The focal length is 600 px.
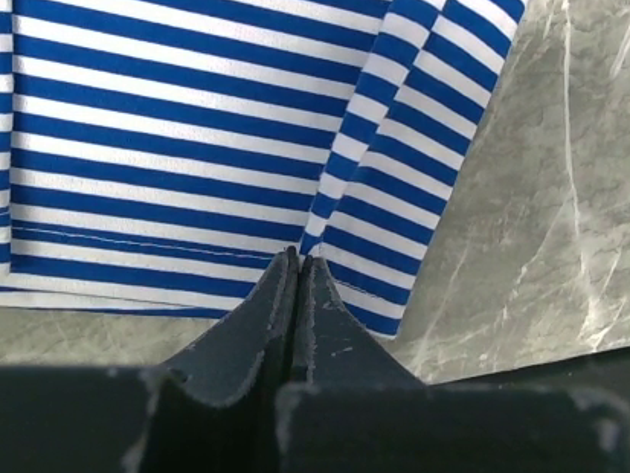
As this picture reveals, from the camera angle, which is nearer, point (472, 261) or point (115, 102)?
point (115, 102)

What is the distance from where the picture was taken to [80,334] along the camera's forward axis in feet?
0.590

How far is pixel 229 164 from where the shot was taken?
16.3 centimetres

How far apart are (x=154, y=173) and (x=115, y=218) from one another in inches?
0.67

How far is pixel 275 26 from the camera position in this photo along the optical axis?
6.00 inches

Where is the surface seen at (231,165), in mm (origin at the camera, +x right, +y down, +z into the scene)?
(-23, -20, 163)

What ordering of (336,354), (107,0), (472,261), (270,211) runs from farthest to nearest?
(472,261), (270,211), (107,0), (336,354)

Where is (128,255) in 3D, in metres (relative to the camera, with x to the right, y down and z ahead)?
(-0.052, 0.005, 0.168)

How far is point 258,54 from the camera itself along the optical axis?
154mm

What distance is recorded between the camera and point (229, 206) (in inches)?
6.61

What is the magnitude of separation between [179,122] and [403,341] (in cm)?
10.4

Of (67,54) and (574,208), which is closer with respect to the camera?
(67,54)

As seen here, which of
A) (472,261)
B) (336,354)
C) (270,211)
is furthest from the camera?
(472,261)

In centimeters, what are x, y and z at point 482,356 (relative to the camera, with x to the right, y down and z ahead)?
(6.0, 4.2, 21.4)

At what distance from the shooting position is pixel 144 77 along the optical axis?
0.495 feet

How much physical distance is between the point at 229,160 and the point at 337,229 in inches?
1.48

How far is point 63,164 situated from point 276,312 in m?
0.084

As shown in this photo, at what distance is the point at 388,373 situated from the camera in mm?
80

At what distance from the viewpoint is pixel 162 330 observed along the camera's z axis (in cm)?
18.5

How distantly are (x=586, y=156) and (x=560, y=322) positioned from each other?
6.2 centimetres

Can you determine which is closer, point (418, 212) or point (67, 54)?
point (67, 54)

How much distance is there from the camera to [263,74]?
156 millimetres
